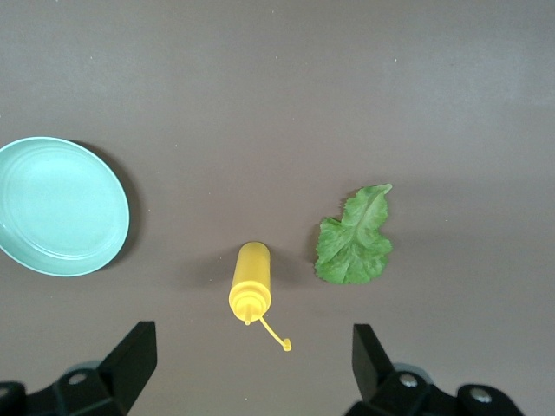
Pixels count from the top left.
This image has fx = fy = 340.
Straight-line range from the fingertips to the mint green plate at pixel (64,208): 434 millimeters.
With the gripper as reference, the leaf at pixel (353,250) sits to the right.
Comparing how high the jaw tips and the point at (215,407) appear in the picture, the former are higher.
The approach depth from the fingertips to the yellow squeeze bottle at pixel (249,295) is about 197 millimeters.
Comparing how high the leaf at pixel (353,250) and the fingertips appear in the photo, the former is higher.
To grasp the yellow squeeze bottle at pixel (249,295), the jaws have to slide left.
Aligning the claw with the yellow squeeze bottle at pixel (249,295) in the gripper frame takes 21 millimeters to the left and 57 millimeters down.
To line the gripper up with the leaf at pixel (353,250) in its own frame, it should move 124 millimeters to the right and 42 millimeters down.
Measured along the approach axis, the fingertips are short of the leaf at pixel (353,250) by 336 millimeters.
